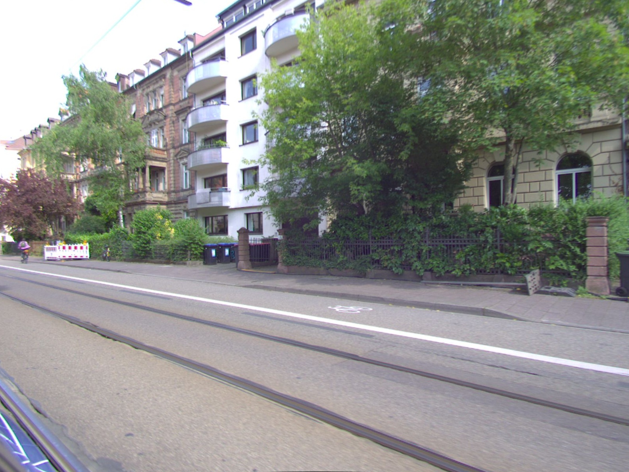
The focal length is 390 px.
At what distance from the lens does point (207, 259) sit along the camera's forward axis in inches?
802

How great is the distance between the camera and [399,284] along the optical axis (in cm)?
1121

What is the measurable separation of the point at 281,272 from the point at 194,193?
18.0 metres

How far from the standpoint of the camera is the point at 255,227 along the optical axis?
2812 cm

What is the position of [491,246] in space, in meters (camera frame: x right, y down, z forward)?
(4.59, 0.27, 10.08)

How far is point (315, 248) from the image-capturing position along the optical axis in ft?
46.9

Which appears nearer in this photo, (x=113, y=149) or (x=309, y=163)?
(x=309, y=163)

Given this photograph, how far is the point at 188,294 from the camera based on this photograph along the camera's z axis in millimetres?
10995

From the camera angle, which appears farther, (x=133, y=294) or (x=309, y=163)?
(x=309, y=163)

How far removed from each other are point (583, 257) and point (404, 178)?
4.75m

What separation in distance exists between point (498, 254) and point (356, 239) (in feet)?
14.6

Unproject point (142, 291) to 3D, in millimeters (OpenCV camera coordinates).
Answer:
(-5036, 1579, 11593)

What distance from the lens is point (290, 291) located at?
11080 millimetres

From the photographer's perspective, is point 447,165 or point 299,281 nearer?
point 447,165

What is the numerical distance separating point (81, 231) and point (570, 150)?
38167mm

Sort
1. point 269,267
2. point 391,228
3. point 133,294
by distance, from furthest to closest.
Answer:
point 269,267 > point 391,228 > point 133,294

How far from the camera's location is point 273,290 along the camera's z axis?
11602 millimetres

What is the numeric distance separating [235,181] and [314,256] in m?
13.9

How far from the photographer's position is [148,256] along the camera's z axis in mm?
23198

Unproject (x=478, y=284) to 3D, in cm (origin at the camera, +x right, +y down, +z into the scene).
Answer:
(416, 121, 988)

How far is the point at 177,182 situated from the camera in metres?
32.1

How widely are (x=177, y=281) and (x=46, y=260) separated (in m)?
20.8

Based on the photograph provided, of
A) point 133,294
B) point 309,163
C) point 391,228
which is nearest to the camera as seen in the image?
point 133,294
